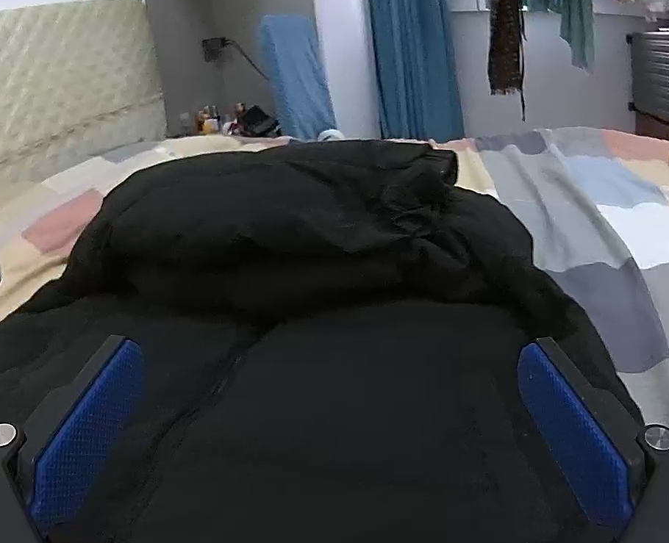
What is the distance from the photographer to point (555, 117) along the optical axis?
201.8 centimetres

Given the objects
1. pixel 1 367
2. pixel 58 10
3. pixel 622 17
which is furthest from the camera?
pixel 622 17

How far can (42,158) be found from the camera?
872mm

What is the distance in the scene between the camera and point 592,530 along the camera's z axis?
0.178 m

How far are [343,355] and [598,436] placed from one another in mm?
258

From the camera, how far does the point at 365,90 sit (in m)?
1.928

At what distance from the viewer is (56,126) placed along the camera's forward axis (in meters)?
0.895

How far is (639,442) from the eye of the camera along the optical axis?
0.069m

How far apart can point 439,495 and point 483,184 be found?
1.903 ft

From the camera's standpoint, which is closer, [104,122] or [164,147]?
[164,147]

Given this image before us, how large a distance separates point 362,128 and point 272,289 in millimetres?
1701

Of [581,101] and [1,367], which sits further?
[581,101]

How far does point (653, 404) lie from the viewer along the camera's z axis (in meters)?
0.257

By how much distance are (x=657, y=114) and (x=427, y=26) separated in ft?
3.858

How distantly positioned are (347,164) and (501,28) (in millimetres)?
1213

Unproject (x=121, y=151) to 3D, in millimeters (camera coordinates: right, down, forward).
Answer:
(-477, -256, 903)

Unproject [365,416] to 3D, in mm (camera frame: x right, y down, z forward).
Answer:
(19, 90, 270)

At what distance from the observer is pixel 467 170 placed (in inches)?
29.89

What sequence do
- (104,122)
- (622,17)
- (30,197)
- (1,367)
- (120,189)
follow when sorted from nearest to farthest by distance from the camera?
(1,367) < (120,189) < (30,197) < (104,122) < (622,17)

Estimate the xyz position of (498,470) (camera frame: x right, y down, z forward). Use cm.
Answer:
(9.1, 11.5, 22.6)

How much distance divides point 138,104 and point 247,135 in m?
0.373

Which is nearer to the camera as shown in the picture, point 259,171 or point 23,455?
point 23,455

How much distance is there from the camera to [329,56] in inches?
58.99
